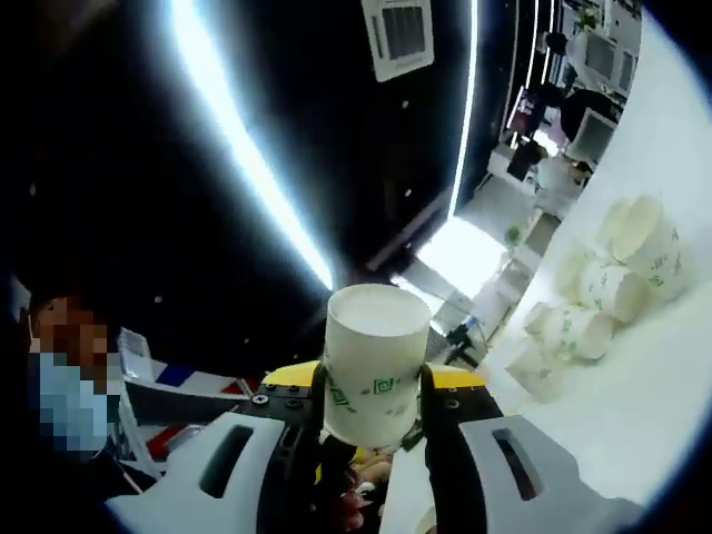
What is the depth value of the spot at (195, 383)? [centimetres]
It's about 192.0 centimetres away.

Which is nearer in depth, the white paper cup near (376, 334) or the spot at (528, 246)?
The white paper cup near (376, 334), it seems.

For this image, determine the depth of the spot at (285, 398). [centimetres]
Approximately 7.4 centimetres.

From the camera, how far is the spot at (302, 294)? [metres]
3.249 metres or so.

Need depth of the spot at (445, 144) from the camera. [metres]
The depth is 3.507 metres.

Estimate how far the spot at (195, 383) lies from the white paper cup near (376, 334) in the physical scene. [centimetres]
Approximately 312.6 centimetres.

